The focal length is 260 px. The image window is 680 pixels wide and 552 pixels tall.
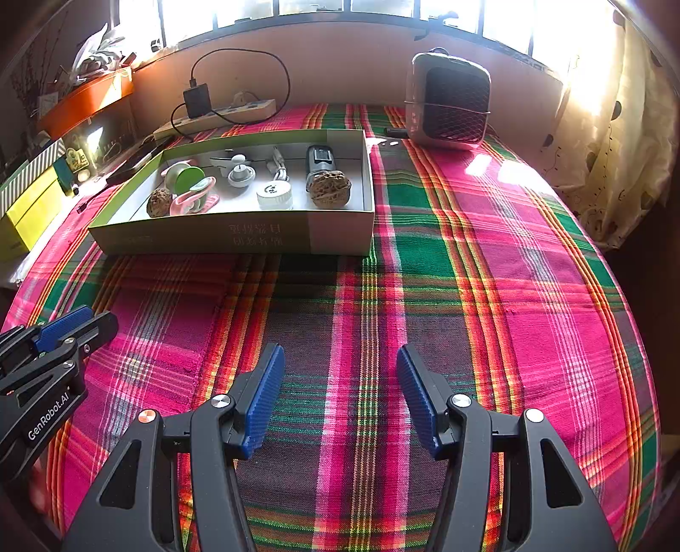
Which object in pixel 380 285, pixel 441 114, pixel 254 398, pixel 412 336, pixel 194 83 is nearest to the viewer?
pixel 254 398

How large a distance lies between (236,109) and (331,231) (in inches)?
15.81

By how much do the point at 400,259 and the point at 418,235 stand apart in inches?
1.17

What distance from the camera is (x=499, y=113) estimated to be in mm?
416

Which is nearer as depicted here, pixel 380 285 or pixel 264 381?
pixel 264 381

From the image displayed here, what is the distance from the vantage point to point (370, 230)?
150 millimetres

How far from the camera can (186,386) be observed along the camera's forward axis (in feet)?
0.37

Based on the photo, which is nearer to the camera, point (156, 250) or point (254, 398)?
point (254, 398)

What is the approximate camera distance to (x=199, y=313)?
0.462ft

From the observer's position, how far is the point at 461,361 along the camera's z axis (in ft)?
0.40

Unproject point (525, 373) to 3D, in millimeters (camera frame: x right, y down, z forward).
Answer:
(107, 50, 115)

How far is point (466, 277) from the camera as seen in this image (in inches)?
6.20

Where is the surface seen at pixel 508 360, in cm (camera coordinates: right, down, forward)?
(9.6, 4.3, 12.1)

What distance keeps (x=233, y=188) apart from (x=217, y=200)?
23 millimetres

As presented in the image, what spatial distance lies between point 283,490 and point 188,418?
0.06 meters

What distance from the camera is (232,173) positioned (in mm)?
213

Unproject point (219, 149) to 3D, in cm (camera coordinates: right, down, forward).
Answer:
(-13.1, -15.1, 24.1)

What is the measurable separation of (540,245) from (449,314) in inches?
5.31

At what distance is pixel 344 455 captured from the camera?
97 millimetres

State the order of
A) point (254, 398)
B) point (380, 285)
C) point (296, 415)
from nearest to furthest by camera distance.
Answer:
point (254, 398), point (296, 415), point (380, 285)

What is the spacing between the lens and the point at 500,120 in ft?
1.41

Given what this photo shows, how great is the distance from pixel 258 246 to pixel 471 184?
22.4cm
